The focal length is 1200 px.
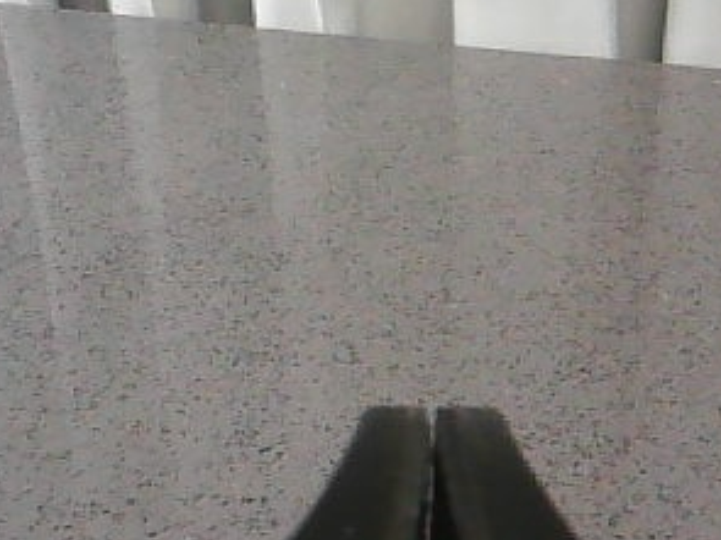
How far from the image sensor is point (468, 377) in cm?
48.4

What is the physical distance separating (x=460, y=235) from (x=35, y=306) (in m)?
0.195

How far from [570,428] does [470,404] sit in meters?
0.040

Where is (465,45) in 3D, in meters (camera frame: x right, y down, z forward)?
(0.067, -0.145, 0.764)

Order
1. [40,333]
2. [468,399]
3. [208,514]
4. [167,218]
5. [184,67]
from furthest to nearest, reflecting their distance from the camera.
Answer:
[184,67] > [167,218] > [40,333] > [468,399] > [208,514]

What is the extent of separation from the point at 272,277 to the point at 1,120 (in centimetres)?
23.6

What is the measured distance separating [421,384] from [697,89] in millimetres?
309

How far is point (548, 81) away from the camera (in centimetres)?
70.7

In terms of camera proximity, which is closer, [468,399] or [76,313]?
[468,399]

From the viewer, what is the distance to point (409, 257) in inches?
22.00

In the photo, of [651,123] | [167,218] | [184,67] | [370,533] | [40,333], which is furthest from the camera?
[184,67]

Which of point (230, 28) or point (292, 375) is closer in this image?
point (292, 375)

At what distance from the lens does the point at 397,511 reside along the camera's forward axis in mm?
92

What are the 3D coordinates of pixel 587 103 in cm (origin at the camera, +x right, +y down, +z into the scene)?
(13.1, -9.5, 68.1)

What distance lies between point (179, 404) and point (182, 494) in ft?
0.167

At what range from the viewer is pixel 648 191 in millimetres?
599

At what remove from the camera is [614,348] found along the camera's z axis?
0.495 meters

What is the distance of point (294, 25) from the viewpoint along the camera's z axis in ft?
2.605

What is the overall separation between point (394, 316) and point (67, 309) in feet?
0.472

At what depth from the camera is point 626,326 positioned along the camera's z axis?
0.507 metres

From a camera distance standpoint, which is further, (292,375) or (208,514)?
(292,375)

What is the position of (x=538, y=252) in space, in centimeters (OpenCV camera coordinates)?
(8.3, -0.8, 55.8)

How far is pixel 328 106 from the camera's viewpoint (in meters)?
0.693
